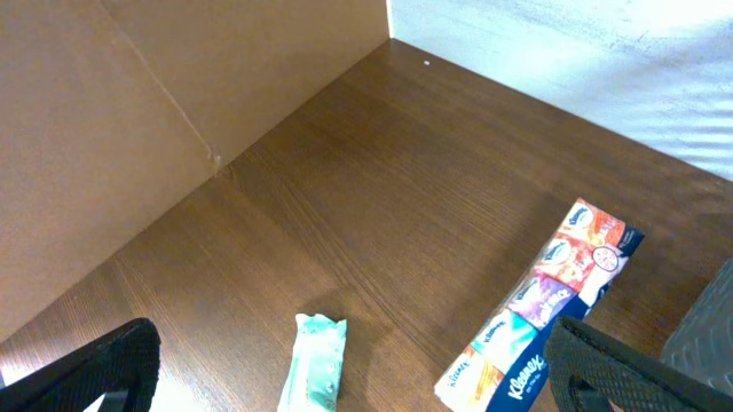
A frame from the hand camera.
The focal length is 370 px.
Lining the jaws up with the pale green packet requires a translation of 54mm left and 248mm down.
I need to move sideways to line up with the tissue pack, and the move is 167mm right.
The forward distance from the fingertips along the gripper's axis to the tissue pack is 209mm.
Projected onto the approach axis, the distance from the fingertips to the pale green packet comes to 204mm.
